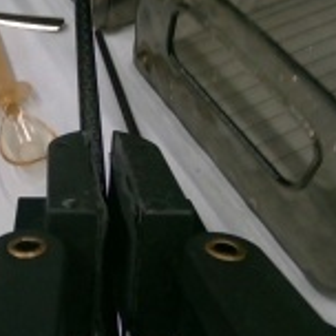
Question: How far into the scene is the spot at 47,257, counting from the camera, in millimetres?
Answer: Somewhere near 64 millimetres.

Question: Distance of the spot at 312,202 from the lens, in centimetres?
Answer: Estimated at 18.1 centimetres.

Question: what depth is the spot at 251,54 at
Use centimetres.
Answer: 17.3 centimetres or so.

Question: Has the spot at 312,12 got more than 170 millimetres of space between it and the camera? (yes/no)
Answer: yes

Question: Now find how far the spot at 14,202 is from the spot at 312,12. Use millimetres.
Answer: Roughly 204 millimetres.

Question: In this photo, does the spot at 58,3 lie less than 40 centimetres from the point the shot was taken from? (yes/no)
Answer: yes

